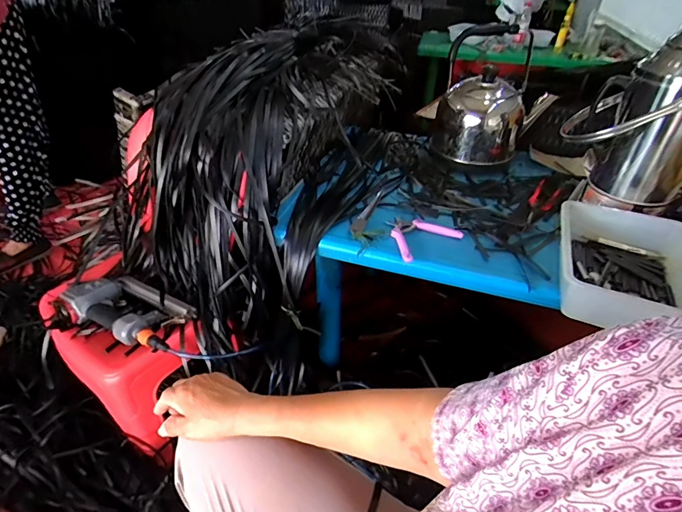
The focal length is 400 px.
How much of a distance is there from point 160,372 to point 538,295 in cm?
69.3

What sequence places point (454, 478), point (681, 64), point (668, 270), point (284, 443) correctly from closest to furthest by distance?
point (454, 478)
point (284, 443)
point (681, 64)
point (668, 270)

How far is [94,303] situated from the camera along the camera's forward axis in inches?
30.94

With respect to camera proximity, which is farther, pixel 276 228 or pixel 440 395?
pixel 276 228

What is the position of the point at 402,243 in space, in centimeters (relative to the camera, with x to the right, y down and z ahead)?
(11.4, -2.4, 73.7)

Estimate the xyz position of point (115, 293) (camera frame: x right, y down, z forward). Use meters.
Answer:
(-0.474, 0.078, 0.833)

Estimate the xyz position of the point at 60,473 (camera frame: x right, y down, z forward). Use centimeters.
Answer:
(-57.4, 44.4, 81.1)

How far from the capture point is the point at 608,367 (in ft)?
0.690

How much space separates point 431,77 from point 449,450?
2.318 metres

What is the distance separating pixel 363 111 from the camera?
46.12 inches

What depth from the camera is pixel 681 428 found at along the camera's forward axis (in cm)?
17.4

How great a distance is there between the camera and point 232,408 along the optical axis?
0.466 metres

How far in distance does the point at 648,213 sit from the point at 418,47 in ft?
5.661

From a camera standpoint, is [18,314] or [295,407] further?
[18,314]

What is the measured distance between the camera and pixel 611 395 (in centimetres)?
20.7

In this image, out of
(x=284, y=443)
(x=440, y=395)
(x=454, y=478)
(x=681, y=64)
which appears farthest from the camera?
(x=681, y=64)

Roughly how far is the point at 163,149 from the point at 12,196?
88.9 centimetres

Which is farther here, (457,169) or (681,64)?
(457,169)

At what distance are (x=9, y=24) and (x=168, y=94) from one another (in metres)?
0.802

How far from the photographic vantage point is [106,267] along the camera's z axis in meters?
0.903

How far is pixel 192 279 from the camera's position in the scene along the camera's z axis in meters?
0.840

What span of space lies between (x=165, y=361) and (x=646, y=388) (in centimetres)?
73.9

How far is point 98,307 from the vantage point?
78.6 centimetres
